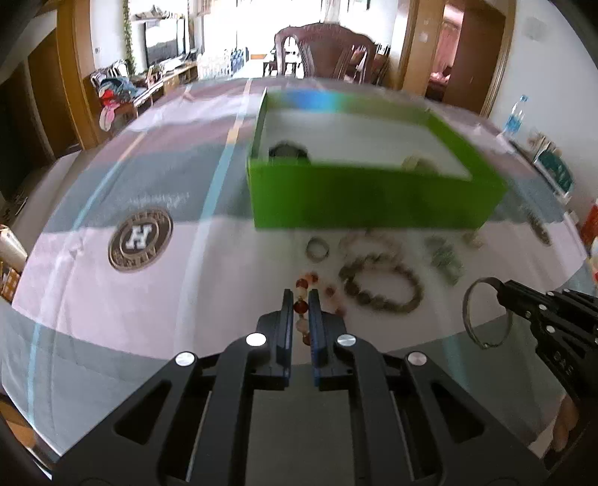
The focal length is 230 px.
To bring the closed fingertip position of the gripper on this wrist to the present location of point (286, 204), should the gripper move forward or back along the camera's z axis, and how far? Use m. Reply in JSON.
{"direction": "forward", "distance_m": 0.053}

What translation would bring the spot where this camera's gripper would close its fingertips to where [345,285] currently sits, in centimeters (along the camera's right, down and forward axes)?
(3.7, 0.4, 4.8)

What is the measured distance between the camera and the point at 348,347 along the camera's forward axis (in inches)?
2.81

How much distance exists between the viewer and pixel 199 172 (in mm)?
262

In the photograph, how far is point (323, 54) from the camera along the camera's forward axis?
76.6 cm

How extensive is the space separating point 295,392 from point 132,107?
3080 mm

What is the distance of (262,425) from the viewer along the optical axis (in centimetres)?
10.9

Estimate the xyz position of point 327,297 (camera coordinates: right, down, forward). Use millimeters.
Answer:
(22, 46, 172)

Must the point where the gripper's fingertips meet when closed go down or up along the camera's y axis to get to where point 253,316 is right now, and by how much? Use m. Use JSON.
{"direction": "down", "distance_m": 0.023}

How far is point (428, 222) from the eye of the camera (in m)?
0.213

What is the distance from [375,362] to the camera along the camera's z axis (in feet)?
0.205

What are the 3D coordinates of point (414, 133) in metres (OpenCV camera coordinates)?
(0.196, -0.177, 0.329)

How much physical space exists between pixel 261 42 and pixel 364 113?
18.468ft

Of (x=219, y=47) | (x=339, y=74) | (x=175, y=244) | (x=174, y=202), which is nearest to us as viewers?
(x=175, y=244)

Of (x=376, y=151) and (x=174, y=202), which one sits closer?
(x=174, y=202)

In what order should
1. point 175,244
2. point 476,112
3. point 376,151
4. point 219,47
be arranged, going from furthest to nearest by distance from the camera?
point 219,47 → point 476,112 → point 376,151 → point 175,244

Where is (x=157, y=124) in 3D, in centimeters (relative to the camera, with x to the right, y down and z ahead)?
(-29.5, -23.4, 36.9)

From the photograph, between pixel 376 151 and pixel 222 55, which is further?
pixel 222 55

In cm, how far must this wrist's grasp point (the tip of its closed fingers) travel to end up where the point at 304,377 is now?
5.8

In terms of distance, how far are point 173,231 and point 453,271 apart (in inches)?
11.07

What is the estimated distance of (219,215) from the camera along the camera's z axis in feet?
0.712

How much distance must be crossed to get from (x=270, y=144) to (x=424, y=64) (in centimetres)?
229.7

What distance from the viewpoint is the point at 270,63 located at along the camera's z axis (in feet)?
8.969

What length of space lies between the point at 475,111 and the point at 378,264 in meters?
3.162

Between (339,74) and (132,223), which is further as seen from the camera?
(339,74)

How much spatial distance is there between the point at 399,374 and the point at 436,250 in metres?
0.185

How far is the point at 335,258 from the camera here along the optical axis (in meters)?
0.195
